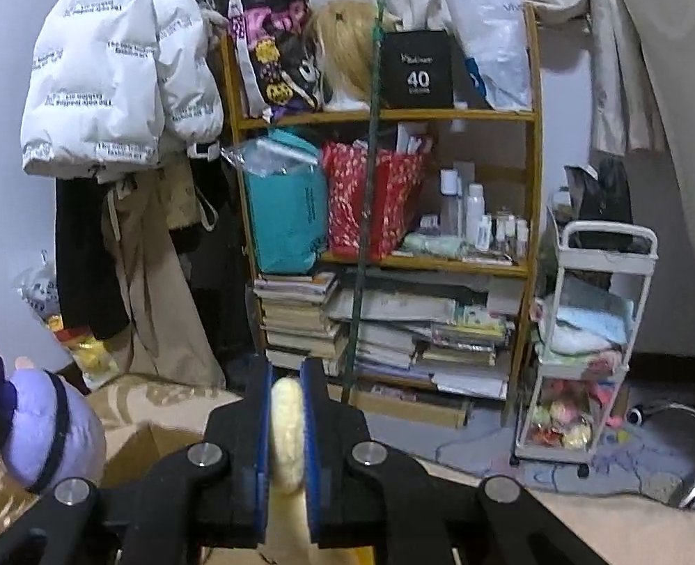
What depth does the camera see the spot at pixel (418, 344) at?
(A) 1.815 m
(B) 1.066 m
B
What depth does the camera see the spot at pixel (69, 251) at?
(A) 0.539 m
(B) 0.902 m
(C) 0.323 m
B
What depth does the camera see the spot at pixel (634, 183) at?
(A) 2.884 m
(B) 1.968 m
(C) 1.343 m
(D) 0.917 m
D
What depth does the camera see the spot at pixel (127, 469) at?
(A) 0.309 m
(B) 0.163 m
A
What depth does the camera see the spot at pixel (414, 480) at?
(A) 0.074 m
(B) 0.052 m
A
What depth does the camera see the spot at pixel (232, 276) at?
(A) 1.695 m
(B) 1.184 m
B
